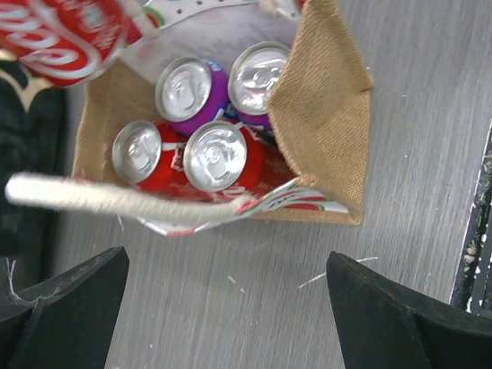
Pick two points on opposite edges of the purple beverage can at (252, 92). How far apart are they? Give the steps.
Physical span ~ 5.9 cm
Edges: (245, 122), (264, 42)
Apparent span = sqrt((264 - 245)**2 + (122 - 42)**2) = 82 px
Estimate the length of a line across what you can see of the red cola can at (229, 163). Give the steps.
Physical span ~ 6.5 cm
Edges: (195, 187), (265, 140)
Apparent span = sqrt((265 - 195)**2 + (187 - 140)**2) = 84 px
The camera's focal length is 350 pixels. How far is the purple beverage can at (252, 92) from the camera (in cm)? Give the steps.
Distance from the camera = focal length * physical span / apparent span = 350 * 5.9 / 82 = 25.2 cm
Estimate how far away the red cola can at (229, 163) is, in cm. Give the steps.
Distance from the camera = focal length * physical span / apparent span = 350 * 6.5 / 84 = 27.1 cm
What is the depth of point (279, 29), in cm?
26.0
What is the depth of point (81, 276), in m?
0.107
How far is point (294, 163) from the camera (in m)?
0.197
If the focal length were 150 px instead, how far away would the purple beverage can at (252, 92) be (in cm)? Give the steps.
Distance from the camera = focal length * physical span / apparent span = 150 * 5.9 / 82 = 10.8 cm
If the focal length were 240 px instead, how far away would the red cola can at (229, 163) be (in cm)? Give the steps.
Distance from the camera = focal length * physical span / apparent span = 240 * 6.5 / 84 = 18.6 cm
